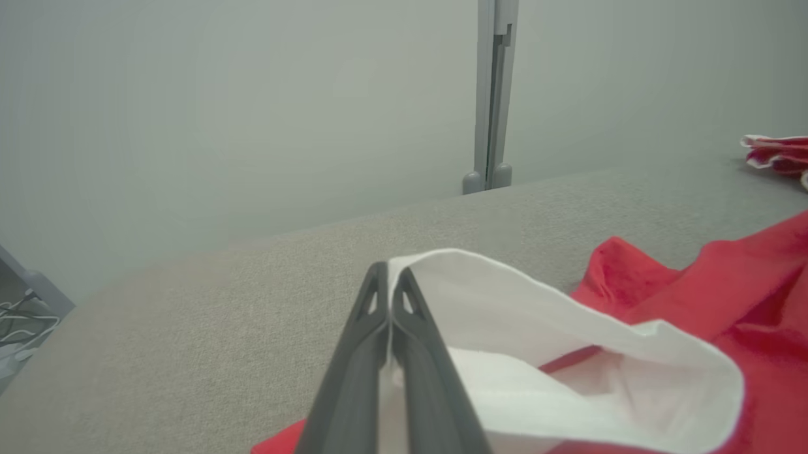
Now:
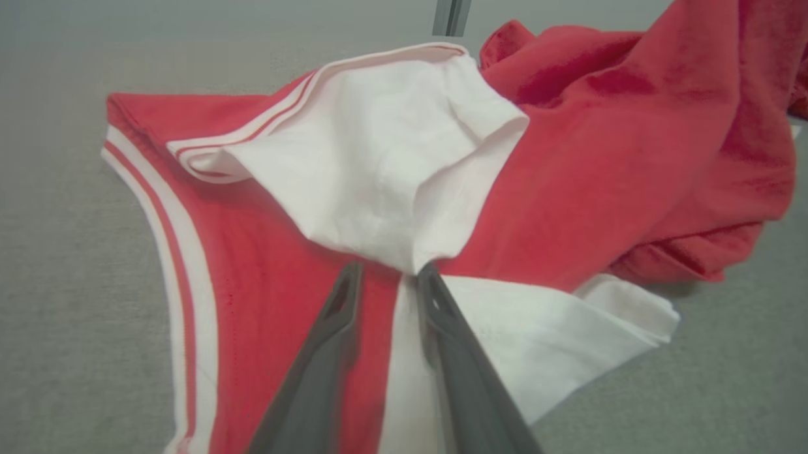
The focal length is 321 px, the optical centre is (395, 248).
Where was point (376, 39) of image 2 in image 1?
[449, 224]
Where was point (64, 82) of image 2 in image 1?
[187, 355]
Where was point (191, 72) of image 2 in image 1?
[296, 321]
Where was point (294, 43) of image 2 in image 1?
[375, 250]
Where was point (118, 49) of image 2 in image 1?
[225, 293]
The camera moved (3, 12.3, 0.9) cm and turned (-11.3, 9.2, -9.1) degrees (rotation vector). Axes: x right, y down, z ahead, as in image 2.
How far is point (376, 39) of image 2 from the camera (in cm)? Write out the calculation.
In image 1: (449, 224)
Lens distortion: small
Corrected for the turn = (449, 224) rotated by (11.3, -9.2, 9.1) degrees = (406, 165)
Shift in y = 165 - 39 = 126 px
Pixels from centre = 165 - 248 = -83 px
Depth = (focal length * move down - pixels from centre * move ahead) / shift = (321 * 12.3 - (-83) * 0.9) / 126 = (3948.3 - (-74.7)) / 126 = 4023 / 126 = 31.9 cm
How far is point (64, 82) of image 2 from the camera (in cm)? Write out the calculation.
In image 1: (187, 355)
Lens distortion: too large to triangulate
Depth by eye: about 20.9 cm
